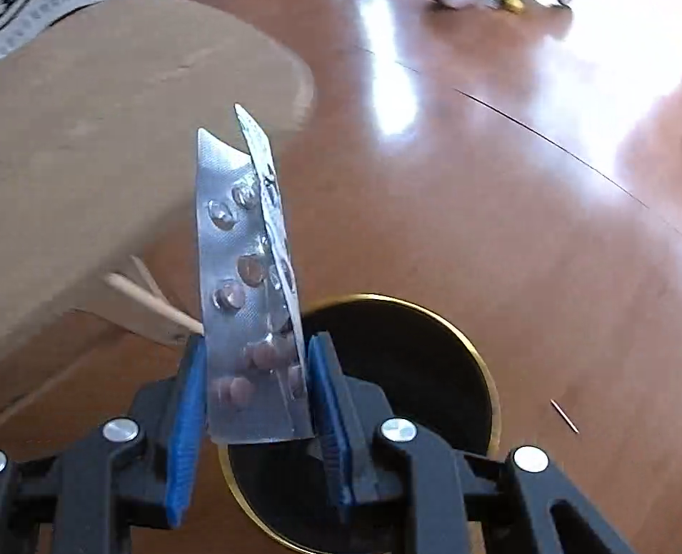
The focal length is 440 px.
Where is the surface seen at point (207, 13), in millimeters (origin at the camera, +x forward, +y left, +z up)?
(412, 140, 298)

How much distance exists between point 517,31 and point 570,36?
8.32 inches

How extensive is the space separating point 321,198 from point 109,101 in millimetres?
540

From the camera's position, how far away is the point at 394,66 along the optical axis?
1.075 meters

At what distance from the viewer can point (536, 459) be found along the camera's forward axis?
7.3 cm

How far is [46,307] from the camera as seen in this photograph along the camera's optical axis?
22.6 cm

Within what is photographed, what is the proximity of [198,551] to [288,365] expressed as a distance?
59.0 centimetres

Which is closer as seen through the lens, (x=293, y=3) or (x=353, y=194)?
(x=353, y=194)

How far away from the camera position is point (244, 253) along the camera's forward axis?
0.130 metres

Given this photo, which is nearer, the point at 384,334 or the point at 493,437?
the point at 493,437

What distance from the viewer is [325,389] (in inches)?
3.83

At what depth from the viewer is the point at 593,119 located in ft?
3.057

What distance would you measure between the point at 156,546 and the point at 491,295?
0.666 meters

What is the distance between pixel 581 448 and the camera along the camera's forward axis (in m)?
0.567

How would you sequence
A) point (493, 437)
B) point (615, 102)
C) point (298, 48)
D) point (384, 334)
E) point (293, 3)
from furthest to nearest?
point (293, 3) → point (298, 48) → point (615, 102) → point (384, 334) → point (493, 437)

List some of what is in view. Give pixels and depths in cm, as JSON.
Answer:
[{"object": "glossy wood floor", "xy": [580, 240], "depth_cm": 75.6}, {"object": "wooden table", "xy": [58, 175], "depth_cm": 28.5}]

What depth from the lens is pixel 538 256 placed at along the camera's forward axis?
2.449 ft

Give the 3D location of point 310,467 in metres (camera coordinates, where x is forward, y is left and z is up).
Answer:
(0.546, 0.032, -0.254)
